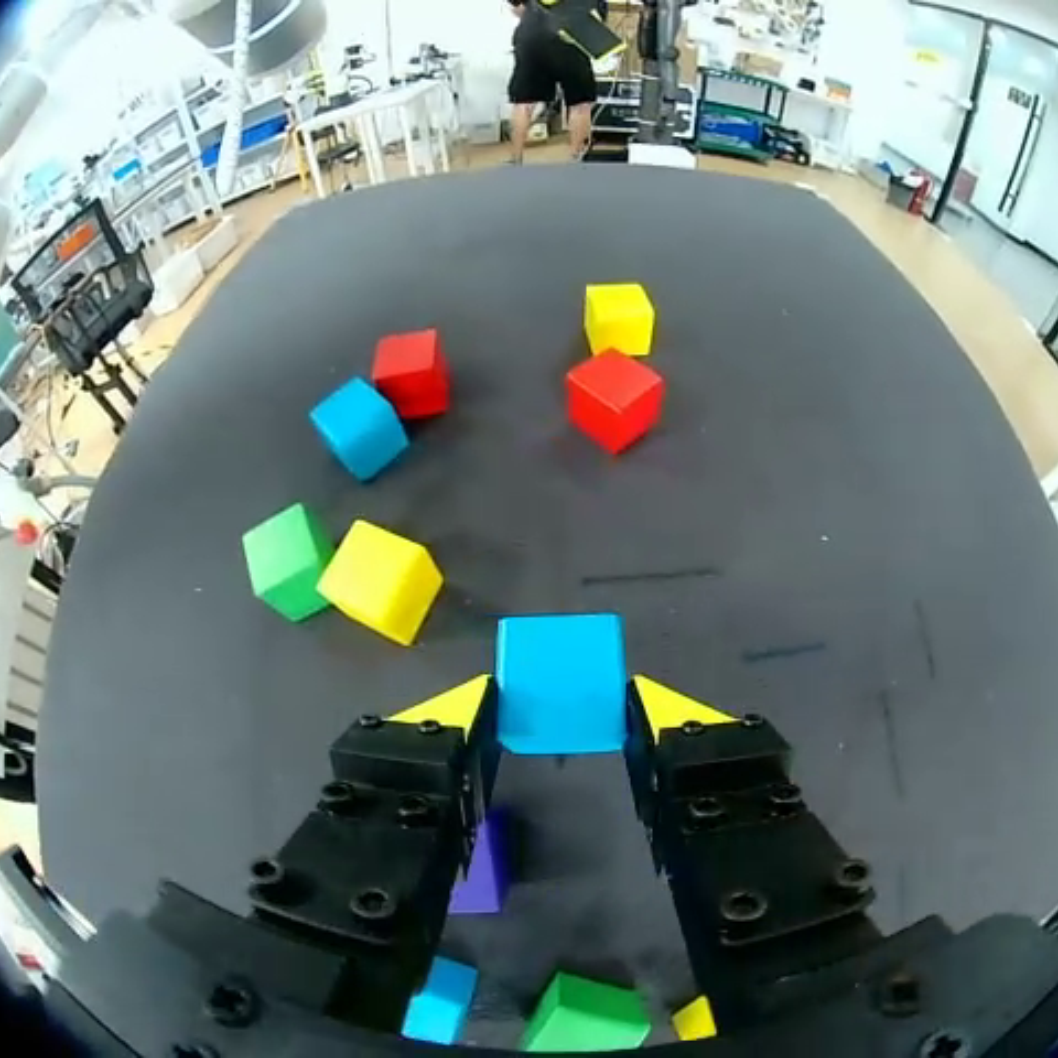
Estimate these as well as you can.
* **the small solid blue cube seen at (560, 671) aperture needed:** 0.03 m.
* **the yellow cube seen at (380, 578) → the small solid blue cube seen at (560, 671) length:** 0.08 m.
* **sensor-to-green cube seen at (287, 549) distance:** 0.15 m.
